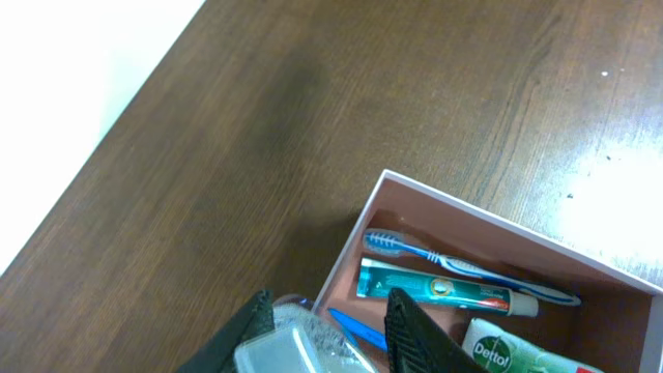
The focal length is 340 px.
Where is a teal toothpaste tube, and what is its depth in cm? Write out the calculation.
Pixel: (433, 289)
Edges: (360, 277), (537, 305)
Span in the image = sqrt((537 - 360)^2 + (305 - 277)^2) = 179 px
Physical span: about 14.8 cm
Distance = focal length * physical span / span in the image = 340 * 14.8 / 179 = 28.1 cm
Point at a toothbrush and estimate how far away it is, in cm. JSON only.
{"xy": [383, 241], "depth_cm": 30.4}
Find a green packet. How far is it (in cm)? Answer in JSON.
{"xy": [502, 352], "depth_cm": 24.7}
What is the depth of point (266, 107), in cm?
39.1
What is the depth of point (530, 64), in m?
0.37
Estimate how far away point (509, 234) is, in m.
0.24
